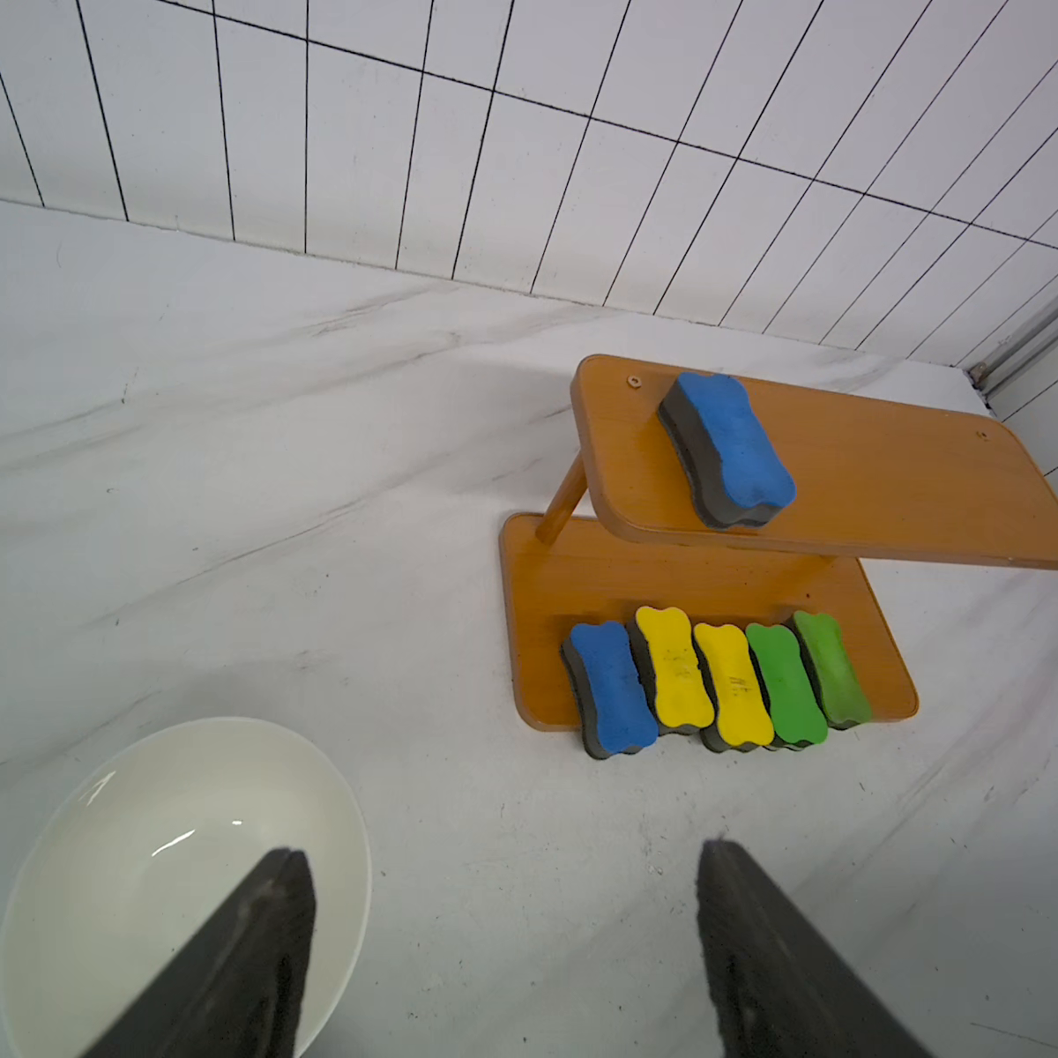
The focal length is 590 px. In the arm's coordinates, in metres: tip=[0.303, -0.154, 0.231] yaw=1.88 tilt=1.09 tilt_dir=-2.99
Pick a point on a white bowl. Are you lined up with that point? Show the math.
White bowl: at (160, 826)
Where the gripper would land if it went straight down: (363, 918)
Error right in the image: about -0.087 m
Error up in the image: about 0.034 m
Image right, in the arm's axes = (cos(yaw), sin(yaw)) = (cos(1.88), sin(1.88)) = (-0.304, 0.953)
Image up, in the arm's axes = (-sin(yaw), cos(yaw)) = (-0.953, -0.304)
Move = error right * image right + error up * image up = -0.087 * (-0.304, 0.953) + 0.034 * (-0.953, -0.304) = (-0.006, -0.093) m
Target = tip + move = (0.303, -0.154) + (-0.006, -0.093) = (0.297, -0.247) m
Length of the move = sqrt((-0.006)^2 + (-0.093)^2) = 0.093 m
Lined up (within 0.02 m)? 0.093 >= 0.02, so no
